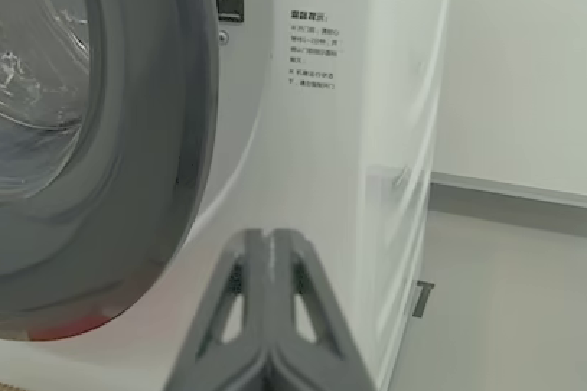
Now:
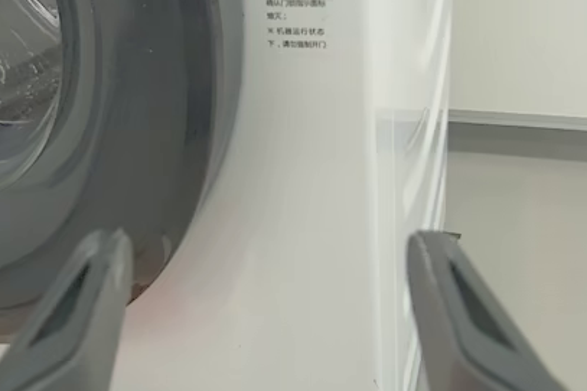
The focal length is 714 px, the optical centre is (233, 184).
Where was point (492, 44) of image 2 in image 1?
[476, 116]
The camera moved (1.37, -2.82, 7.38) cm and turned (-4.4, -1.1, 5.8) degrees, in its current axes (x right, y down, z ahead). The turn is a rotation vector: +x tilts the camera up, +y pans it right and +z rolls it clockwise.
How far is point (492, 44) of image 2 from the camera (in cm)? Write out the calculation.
In image 1: (476, 116)
Lens distortion: small
Corrected for the turn = (476, 116) rotated by (4.4, 1.1, -5.8) degrees = (483, 34)
Disparity in y = 34 - 44 = -10 px
Pixels from centre = 34 - 184 = -150 px
Depth = (focal length * move down - pixels from centre * move ahead) / disparity = (714 * (-2.82) - (-150) * 7.38) / (-10) = (-2013.48 - (-1107)) / (-10) = -906.48 / (-10) = 90.6 cm
